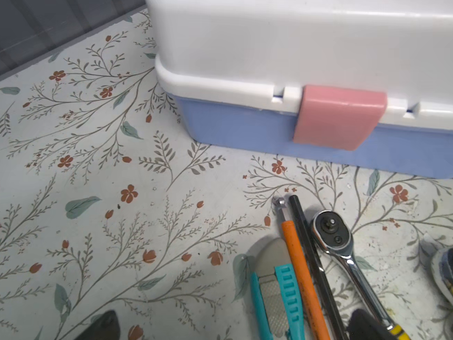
Query: Is the horizontal gap from the pink latch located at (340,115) to the right edge bigger than half the image width?
Result: no
Query: Would a rule saying the gripper must be to the left of the pink latch, in the camera's view, be satisfied?
Result: yes
